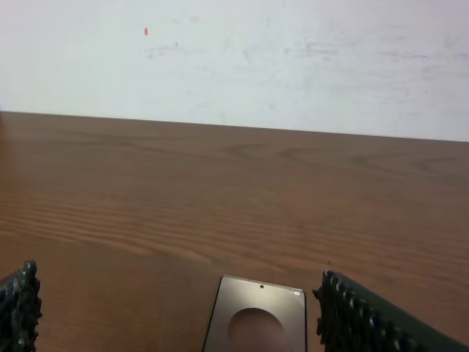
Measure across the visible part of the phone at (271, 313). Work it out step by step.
Actual size ~ 7.8 cm
Edge pixels: (212, 313), (306, 313)
Size in pixels = 306 - 212 = 94 px
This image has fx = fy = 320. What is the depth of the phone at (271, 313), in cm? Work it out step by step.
Depth = focal length * actual size / size in pixels = 320 * 7.8 / 94 = 26.6 cm
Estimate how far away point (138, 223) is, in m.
0.372
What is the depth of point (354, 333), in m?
0.078
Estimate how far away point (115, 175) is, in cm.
46.2
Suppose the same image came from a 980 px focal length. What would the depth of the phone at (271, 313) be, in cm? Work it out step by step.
Depth = focal length * actual size / size in pixels = 980 * 7.8 / 94 = 81.3 cm
